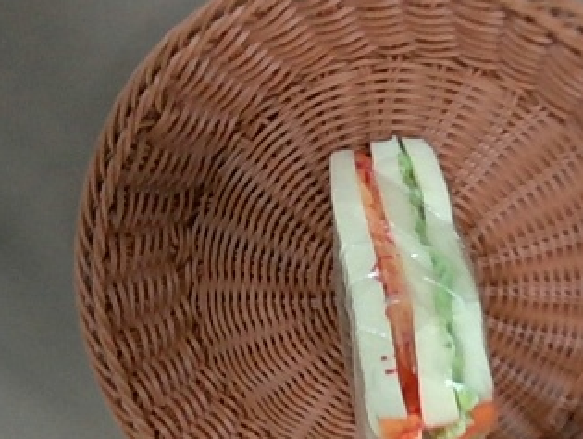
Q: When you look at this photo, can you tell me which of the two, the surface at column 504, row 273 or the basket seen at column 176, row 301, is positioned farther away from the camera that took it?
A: basket seen at column 176, row 301
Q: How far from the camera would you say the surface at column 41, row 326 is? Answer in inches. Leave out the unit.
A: 17.1
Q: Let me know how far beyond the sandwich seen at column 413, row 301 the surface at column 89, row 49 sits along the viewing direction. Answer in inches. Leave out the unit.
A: 5.6
